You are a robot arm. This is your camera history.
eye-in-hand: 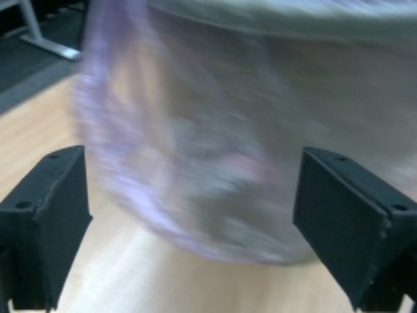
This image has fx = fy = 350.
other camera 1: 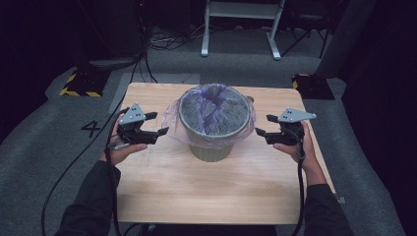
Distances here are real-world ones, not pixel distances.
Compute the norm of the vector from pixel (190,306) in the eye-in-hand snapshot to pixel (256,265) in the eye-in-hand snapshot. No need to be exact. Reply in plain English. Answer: Measured point to point, pixel (190,306) in the eye-in-hand snapshot and pixel (256,265) in the eye-in-hand snapshot are 6 cm apart.
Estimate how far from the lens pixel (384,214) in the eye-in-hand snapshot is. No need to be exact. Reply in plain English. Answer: In camera coordinates, pixel (384,214) in the eye-in-hand snapshot has a depth of 8 cm.
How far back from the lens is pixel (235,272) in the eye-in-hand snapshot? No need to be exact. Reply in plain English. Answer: Pixel (235,272) in the eye-in-hand snapshot is at a depth of 26 cm.
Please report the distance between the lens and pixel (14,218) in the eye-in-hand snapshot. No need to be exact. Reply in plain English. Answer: Pixel (14,218) in the eye-in-hand snapshot lies at roughly 7 cm from the camera.
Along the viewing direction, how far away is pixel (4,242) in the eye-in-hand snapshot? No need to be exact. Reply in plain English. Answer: Seen from the camera, pixel (4,242) in the eye-in-hand snapshot lies at a depth of 7 cm.
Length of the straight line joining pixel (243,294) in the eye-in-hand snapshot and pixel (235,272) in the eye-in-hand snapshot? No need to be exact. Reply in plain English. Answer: The actual distance between pixel (243,294) in the eye-in-hand snapshot and pixel (235,272) in the eye-in-hand snapshot is close to 2 cm.
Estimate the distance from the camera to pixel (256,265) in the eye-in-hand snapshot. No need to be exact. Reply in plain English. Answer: Pixel (256,265) in the eye-in-hand snapshot lies at roughly 27 cm from the camera.
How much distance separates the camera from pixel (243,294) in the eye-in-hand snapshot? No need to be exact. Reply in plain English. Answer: Pixel (243,294) in the eye-in-hand snapshot appears at a camera distance of 25 cm.
